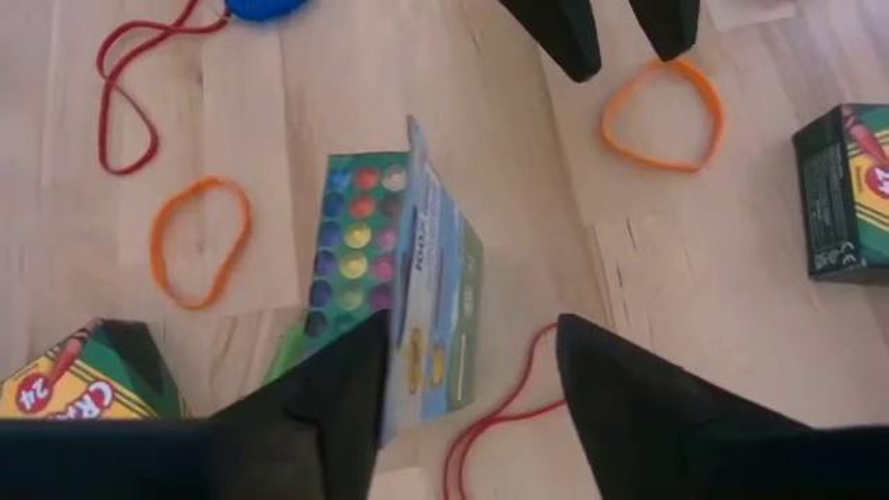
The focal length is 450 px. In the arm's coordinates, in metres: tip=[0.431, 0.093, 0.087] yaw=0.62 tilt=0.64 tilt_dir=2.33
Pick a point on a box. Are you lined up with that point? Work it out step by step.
Box: at (841, 145)
Going straight down, the gripper lands at: (487, 351)
Gap right in the image ≈ 0.148 m
Gap up in the image ≈ 0.082 m
Image right, in the arm's axes = (cos(yaw), sin(yaw)) = (cos(0.62), sin(0.62)) = (0.814, 0.581)
Image up, in the arm's axes = (-sin(yaw), cos(yaw)) = (-0.581, 0.814)
Move = gap right * image right + gap up * image up = 0.148 * (0.814, 0.581) + 0.082 * (-0.581, 0.814) = (0.073, 0.153) m
New position = tip + move = (0.431, 0.093) + (0.073, 0.153) = (0.504, 0.246) m
Distance to move = sqrt(0.073^2 + 0.153^2) = 0.170 m
Lined up (within 0.02 m)? 0.170 >= 0.02, so no
